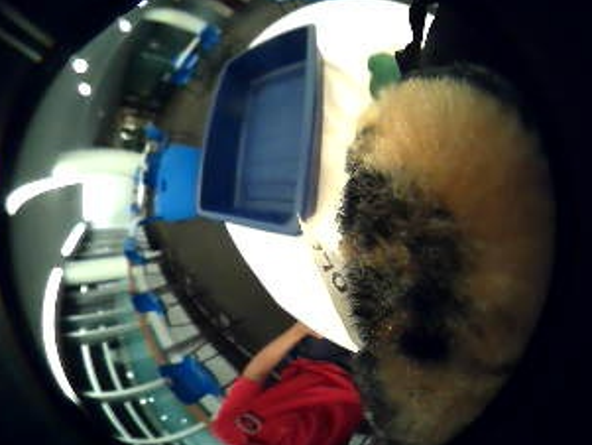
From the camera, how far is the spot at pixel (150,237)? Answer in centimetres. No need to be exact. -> 273 centimetres
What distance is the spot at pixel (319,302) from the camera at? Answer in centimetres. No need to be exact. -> 29 centimetres
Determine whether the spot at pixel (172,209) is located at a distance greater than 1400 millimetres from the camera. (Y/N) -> N
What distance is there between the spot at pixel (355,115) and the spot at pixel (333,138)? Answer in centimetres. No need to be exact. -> 6 centimetres
